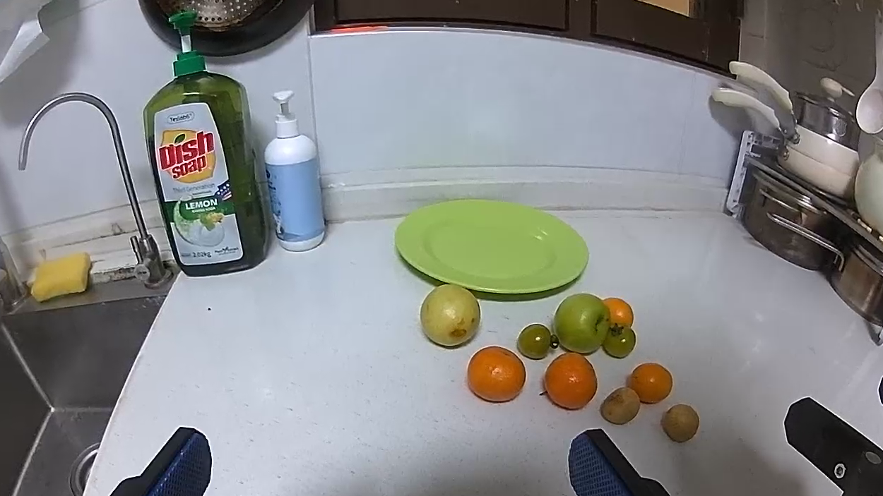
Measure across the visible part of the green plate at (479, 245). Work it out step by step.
Actual size: about 21.7 cm
Edge pixels: (396, 235), (588, 258)
Apparent size = sqrt((588 - 396)^2 + (258 - 235)^2) = 193 px
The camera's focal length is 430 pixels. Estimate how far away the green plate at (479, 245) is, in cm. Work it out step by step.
Distance from the camera = focal length * actual size / apparent size = 430 * 21.7 / 193 = 48.3 cm
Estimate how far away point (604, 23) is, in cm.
49.6
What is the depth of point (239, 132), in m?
0.399
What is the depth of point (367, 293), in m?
0.427
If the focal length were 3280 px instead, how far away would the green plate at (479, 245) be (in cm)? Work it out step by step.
Distance from the camera = focal length * actual size / apparent size = 3280 * 21.7 / 193 = 368.8 cm
